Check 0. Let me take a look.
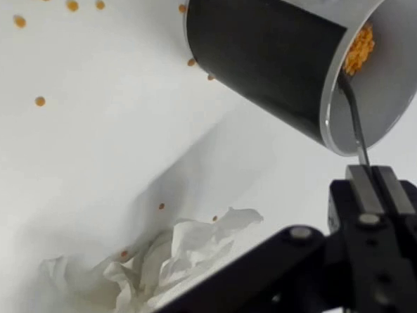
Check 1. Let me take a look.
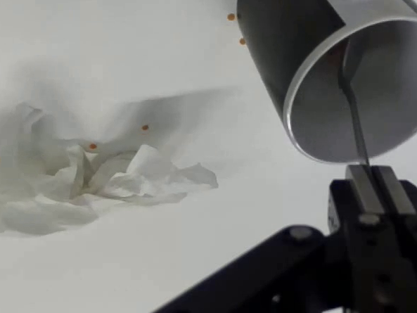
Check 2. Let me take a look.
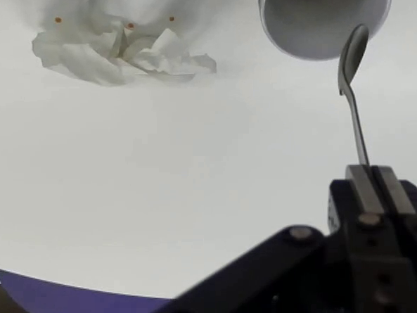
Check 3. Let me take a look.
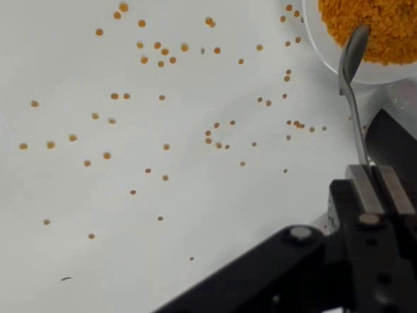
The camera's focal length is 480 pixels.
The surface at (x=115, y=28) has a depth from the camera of 28.3 cm.
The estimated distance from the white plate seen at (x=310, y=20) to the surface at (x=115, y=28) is 12.2 cm.
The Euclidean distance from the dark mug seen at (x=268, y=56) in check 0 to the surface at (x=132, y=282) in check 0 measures 17.2 cm.
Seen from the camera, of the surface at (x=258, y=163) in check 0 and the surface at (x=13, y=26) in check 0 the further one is the surface at (x=258, y=163) in check 0.
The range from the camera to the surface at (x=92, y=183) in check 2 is 61.1 cm.
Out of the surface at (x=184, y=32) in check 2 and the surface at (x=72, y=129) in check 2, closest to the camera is the surface at (x=184, y=32) in check 2.
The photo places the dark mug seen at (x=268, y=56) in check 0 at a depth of 21.2 cm.
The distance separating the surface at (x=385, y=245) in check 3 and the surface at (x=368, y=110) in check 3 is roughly 31.9 cm.
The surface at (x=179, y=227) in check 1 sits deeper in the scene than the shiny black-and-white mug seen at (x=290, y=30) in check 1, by 20.5 cm.
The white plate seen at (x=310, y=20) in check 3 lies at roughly 30.6 cm from the camera.
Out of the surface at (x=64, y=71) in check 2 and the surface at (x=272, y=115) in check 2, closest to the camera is the surface at (x=64, y=71) in check 2.
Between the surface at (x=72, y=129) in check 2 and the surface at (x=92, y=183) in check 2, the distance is 9.6 cm.
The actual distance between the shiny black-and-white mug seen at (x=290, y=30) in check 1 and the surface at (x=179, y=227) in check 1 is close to 24.4 cm.
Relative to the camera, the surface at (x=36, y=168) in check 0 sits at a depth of 24.2 cm.
